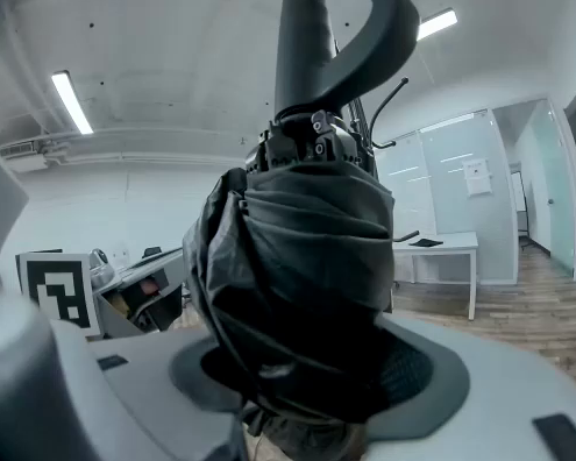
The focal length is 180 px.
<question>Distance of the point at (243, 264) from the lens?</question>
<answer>7.5 centimetres</answer>
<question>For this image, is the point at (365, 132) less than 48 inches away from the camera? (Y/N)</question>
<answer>Y</answer>
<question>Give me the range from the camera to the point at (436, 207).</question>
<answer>202.7 centimetres</answer>
